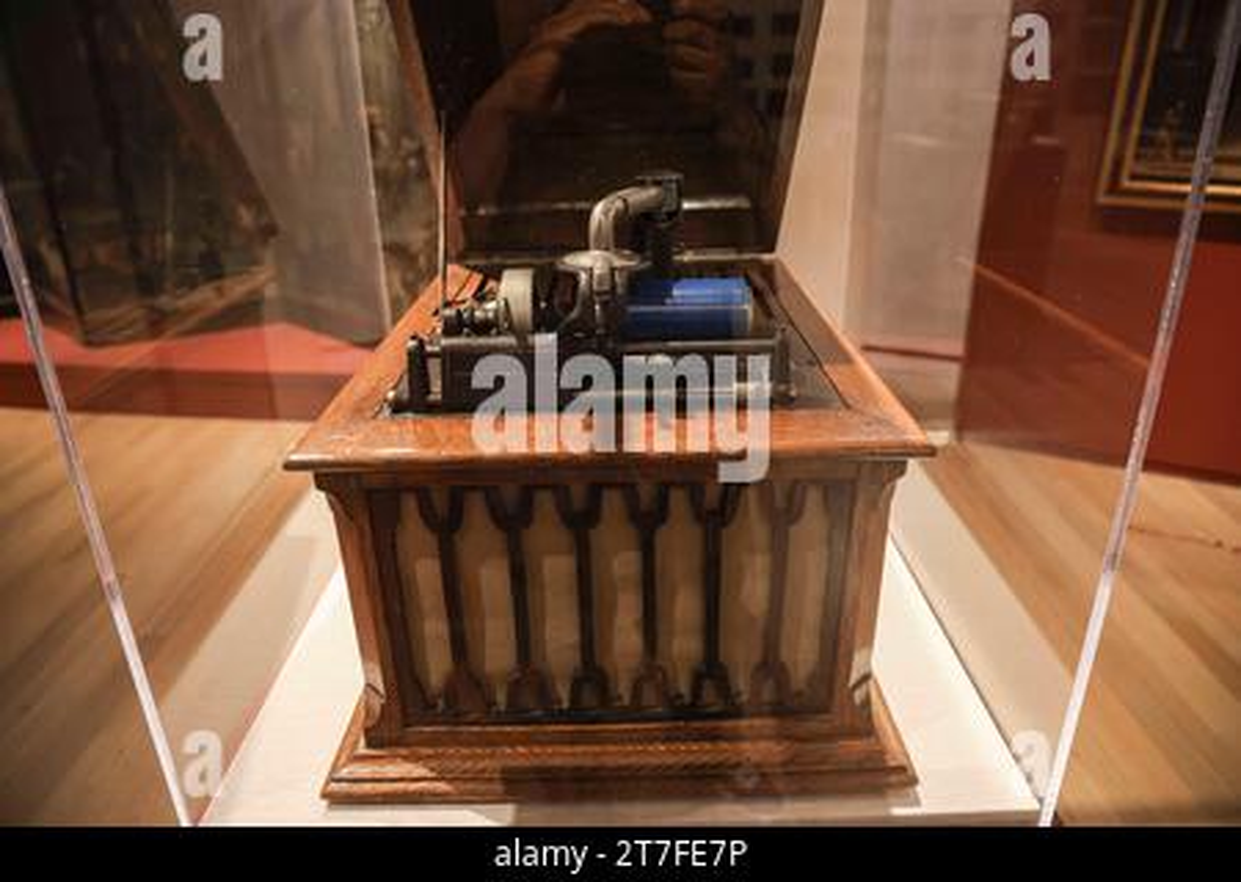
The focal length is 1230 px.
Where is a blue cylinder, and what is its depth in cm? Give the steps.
Position in the image: (690, 310)
Opposite edges: (627, 312), (751, 304)
Apparent size = sqrt((751 - 627)^2 + (312 - 304)^2) = 124 px
Physical size: about 8.7 cm
Depth = focal length * physical size / apparent size = 1230 * 8.7 / 124 = 86.3 cm
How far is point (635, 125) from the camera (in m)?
1.101
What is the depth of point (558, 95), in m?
1.081
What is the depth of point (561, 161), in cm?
111.9
